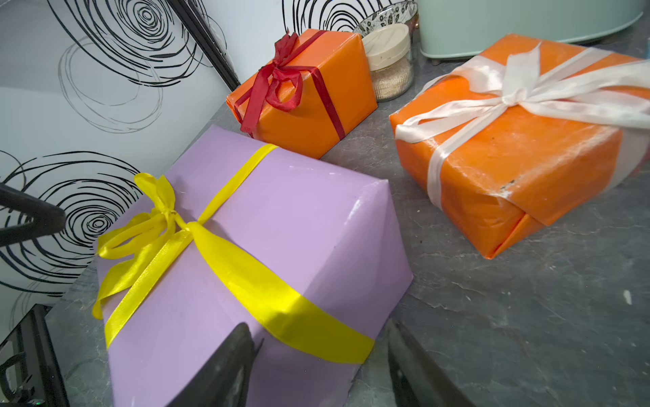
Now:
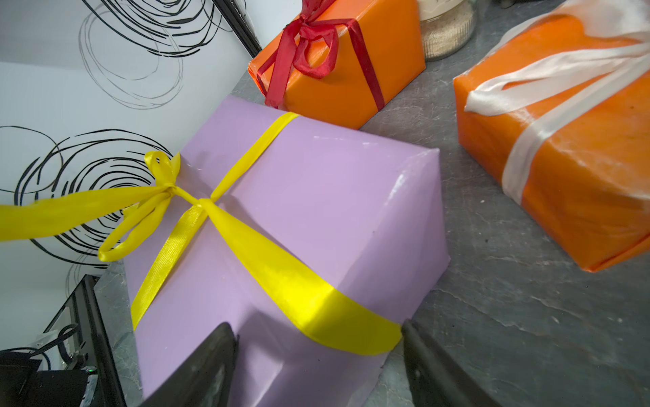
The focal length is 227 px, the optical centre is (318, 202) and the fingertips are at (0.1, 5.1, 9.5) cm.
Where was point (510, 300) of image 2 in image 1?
[438, 287]
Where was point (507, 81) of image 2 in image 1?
[421, 118]
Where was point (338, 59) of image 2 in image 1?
[303, 97]
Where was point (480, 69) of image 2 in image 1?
[406, 109]
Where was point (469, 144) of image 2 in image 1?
[406, 166]
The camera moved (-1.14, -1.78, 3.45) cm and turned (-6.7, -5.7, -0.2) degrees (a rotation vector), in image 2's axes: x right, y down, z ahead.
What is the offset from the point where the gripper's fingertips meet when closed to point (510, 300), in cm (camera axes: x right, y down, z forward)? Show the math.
Match in image 1: (438, 287)
Lens distortion: small
With the camera's turn undone = (438, 287) rotated by (6.7, 5.7, 0.2) degrees = (463, 262)
Shift in x = 463 − 510 = -47 px
Pixels from centre = 463 − 318 = 145 px
Depth = (focal length × move right − pixels from centre × move ahead) / shift = (227 × (-1.14) − 145 × 3.45) / (-47) = (-258.78 − 500.25) / (-47) = -759.03 / (-47) = 16.1 cm
Right of the camera ≈ 13.7 cm
Down from the camera ≈ 6.5 cm
From the fingertips = (right, down, depth) − fingertips = (13.7, 6.5, 16.1) − (0.1, 5.1, 9.5) = (13.6, 1.4, 6.6) cm
Between the fingers? no
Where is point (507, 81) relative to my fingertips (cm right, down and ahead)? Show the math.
Match in image 1: (421, 118)
Lens distortion: small
With the camera's turn undone = (421, 118) rotated by (6.7, 5.7, 0.2) degrees = (457, 81)
Shift in x = 457 − 507 = -50 px
Pixels from centre = 457 − 318 = 139 px
Depth = (focal length × move right − pixels from centre × move ahead) / shift = (227 × (-1.14) − 139 × 3.45) / (-50) = (-258.78 − 479.55) / (-50) = -738.33 / (-50) = 14.8 cm
Right of the camera ≈ 12.4 cm
Down from the camera ≈ -7.4 cm
From the fingertips = (right, down, depth) − fingertips = (12.4, -7.4, 14.8) − (0.1, 5.1, 9.5) = (12.3, -12.5, 5.3) cm
Between the fingers? no
